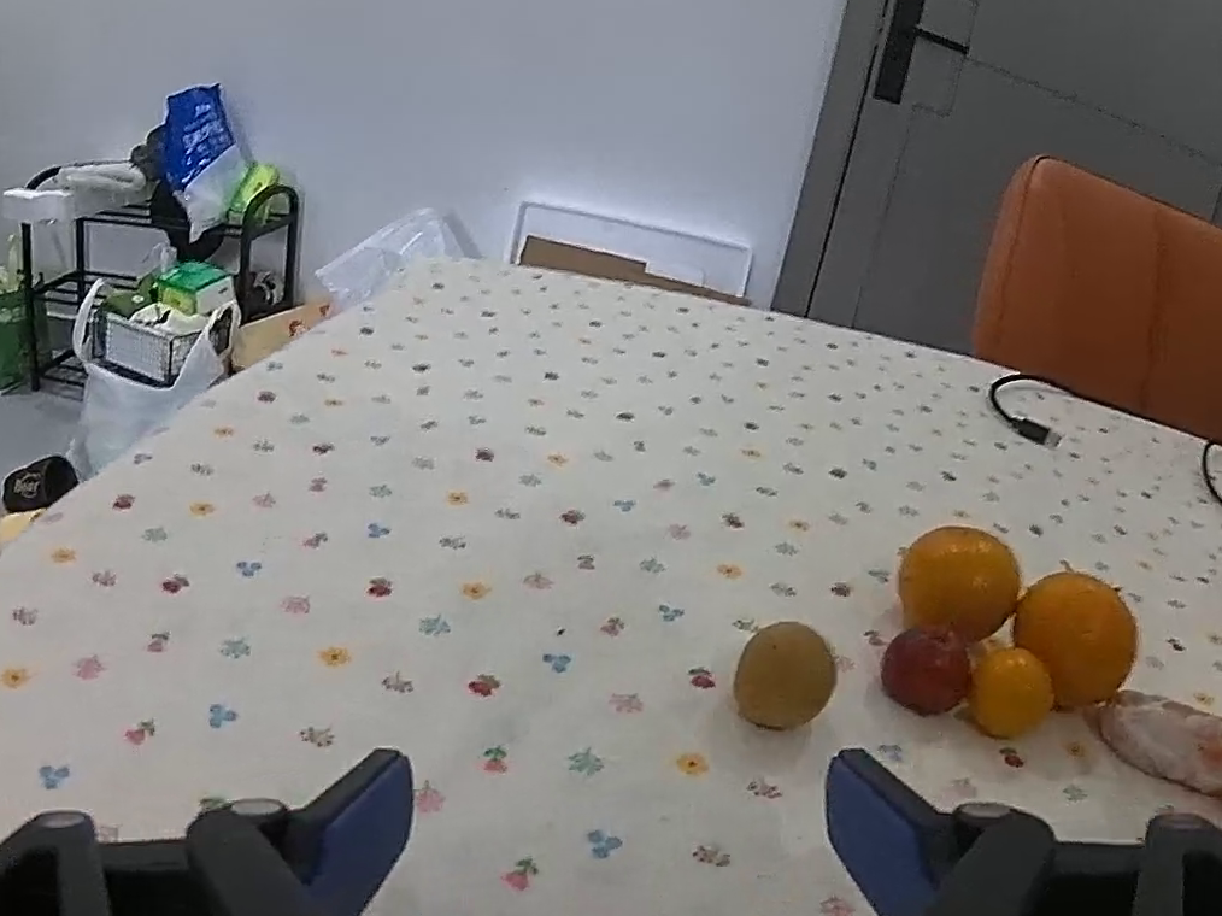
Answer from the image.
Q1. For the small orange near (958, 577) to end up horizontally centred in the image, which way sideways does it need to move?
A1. left

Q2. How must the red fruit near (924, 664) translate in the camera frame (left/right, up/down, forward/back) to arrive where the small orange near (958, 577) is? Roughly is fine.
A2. 2 centimeters to the right, 2 centimeters up and 2 centimeters forward

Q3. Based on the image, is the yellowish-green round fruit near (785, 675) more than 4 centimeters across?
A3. nope

